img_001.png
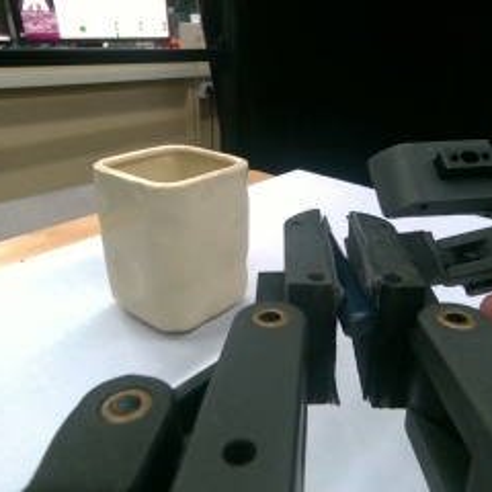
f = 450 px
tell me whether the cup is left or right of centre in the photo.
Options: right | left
left
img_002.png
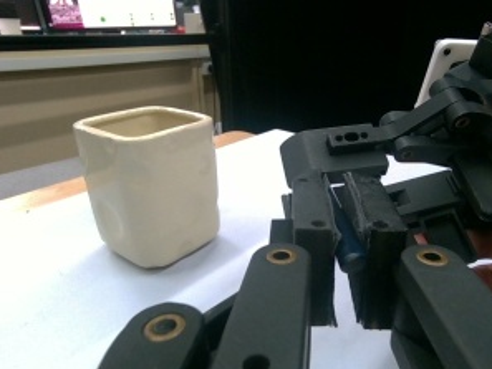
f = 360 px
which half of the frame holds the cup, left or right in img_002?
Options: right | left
left
